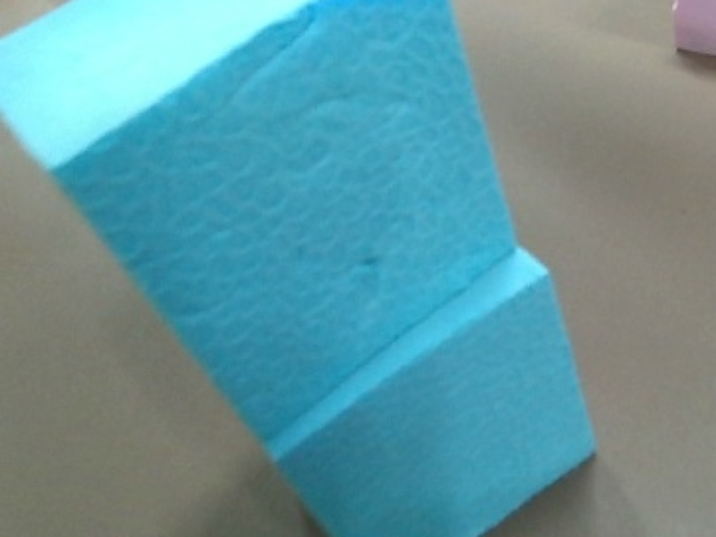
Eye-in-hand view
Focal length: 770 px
### how far away is pixel (354, 143) from the camera in this shot
Answer in a sentence.
In camera coordinates, pixel (354, 143) has a depth of 11.7 cm.

### Estimate the depth separation of pixel (599, 4) relative to pixel (266, 393). Answer in a sentence.
The extra depth of pixel (599, 4) over pixel (266, 393) is 21.1 cm.

### Distance of pixel (599, 4) relative to pixel (643, 2)? Answer in a sentence.
The distance of pixel (643, 2) from pixel (599, 4) is about 2.1 cm.

### What's the depth to pixel (324, 224)? Answer in a sentence.
From the viewpoint of this photo, pixel (324, 224) is 12.1 cm away.

